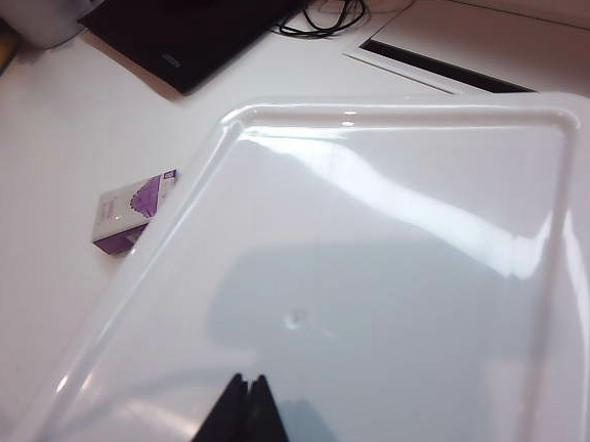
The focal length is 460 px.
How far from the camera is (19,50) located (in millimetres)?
781

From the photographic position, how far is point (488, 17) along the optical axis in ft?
1.393

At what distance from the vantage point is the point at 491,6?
0.434 metres

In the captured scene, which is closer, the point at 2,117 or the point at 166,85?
the point at 166,85

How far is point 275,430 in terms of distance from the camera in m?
0.081

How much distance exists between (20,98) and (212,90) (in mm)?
339

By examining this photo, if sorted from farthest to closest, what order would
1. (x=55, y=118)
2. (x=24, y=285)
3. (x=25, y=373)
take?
(x=55, y=118) > (x=24, y=285) > (x=25, y=373)

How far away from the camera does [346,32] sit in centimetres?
48.8

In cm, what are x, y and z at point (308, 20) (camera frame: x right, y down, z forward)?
(1.6, -22.6, 52.3)

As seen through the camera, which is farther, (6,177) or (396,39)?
(6,177)

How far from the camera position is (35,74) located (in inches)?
27.48

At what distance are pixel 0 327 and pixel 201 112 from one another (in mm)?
271

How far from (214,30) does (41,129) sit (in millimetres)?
253

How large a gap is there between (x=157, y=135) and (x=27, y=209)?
0.155 m

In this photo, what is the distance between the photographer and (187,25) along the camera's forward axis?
570mm

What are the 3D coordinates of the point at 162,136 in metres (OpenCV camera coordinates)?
(-0.139, -0.088, 0.486)

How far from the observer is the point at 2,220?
49.0cm

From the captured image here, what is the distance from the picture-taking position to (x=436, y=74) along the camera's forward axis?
15.82 inches

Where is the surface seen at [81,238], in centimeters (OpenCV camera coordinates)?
(-19.6, 1.6, 42.9)

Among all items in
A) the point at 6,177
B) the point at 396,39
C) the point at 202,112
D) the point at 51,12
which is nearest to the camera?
the point at 396,39

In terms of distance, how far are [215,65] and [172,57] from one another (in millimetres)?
52

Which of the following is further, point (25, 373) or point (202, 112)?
point (202, 112)

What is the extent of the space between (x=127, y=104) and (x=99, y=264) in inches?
9.20
